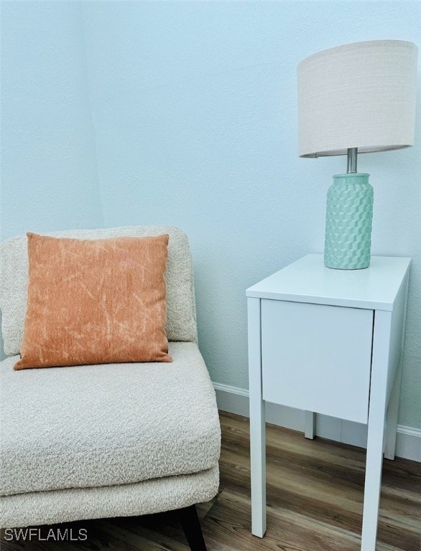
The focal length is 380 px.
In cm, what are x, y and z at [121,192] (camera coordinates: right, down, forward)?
(-39, -36, 164)

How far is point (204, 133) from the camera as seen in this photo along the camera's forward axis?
4.50ft

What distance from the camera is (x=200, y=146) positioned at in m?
1.39

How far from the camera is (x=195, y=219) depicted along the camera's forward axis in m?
1.47

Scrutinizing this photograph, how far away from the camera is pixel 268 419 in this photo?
4.83 feet

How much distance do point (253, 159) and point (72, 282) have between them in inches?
28.2

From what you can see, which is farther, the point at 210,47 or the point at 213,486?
the point at 210,47

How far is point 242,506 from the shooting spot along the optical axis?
1.09m

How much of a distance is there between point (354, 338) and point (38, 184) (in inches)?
48.9

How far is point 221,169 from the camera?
1.37m

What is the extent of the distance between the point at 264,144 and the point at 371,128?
0.48 m

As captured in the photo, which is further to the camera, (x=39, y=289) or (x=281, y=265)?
(x=281, y=265)

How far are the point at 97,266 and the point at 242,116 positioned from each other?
2.30ft

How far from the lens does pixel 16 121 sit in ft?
4.40

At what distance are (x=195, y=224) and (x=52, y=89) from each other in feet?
2.46

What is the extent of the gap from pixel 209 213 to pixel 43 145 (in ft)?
2.23

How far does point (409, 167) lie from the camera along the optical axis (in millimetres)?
1068

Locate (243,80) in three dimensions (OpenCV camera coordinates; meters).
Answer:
(0.11, -0.64, 1.26)

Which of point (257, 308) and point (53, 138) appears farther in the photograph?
point (53, 138)

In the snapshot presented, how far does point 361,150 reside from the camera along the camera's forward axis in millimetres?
1074

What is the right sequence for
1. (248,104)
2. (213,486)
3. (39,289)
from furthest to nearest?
1. (248,104)
2. (39,289)
3. (213,486)

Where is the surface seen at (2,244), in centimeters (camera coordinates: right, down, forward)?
(-66, -10, 121)

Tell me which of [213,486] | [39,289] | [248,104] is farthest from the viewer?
[248,104]
